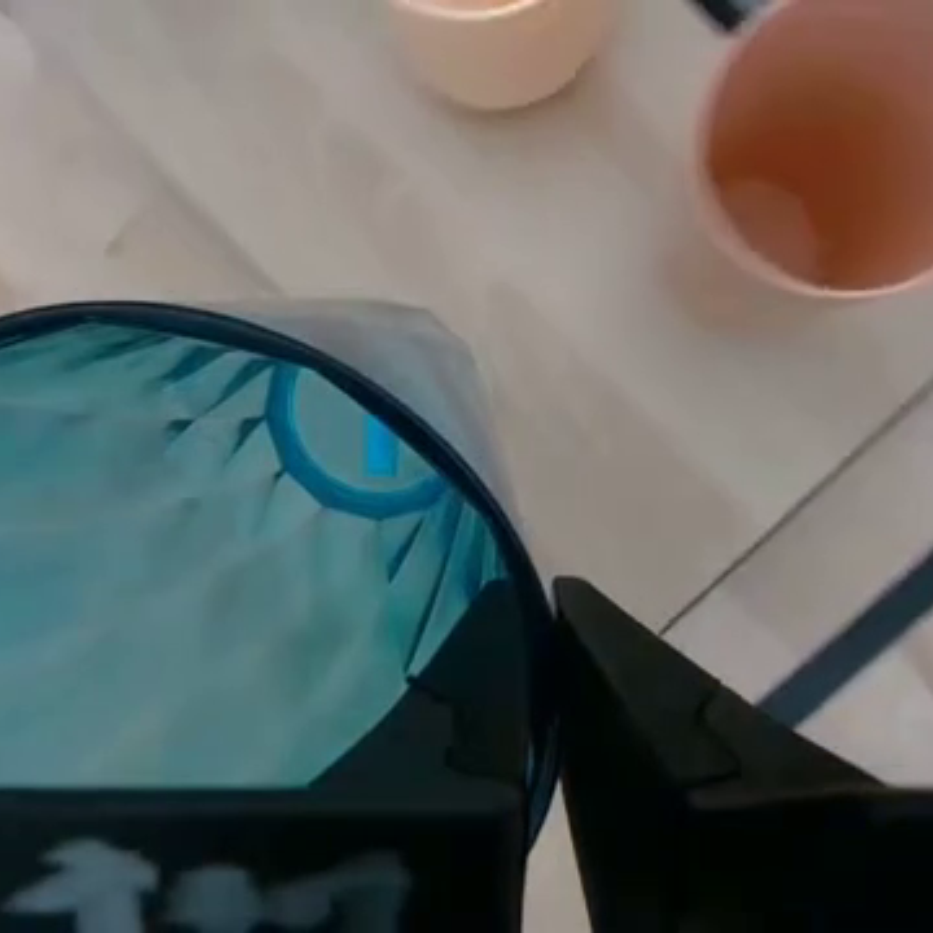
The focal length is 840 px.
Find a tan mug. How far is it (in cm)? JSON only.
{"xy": [869, 125], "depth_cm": 24.0}
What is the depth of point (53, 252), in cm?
41.3
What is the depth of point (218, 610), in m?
0.15
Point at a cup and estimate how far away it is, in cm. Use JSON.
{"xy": [493, 50], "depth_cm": 26.6}
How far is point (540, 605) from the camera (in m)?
0.10
